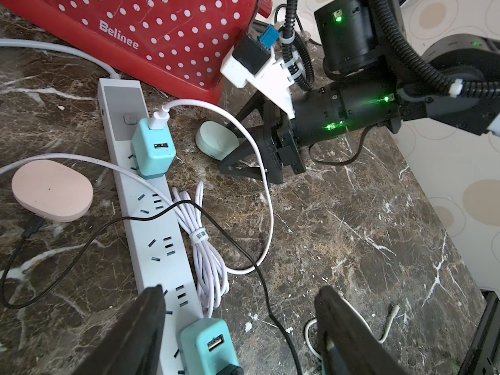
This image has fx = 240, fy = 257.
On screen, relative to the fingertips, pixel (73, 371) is lower.
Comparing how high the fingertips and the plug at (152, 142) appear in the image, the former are lower.
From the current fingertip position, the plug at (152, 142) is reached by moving 75mm left, 5mm up and 136mm forward.
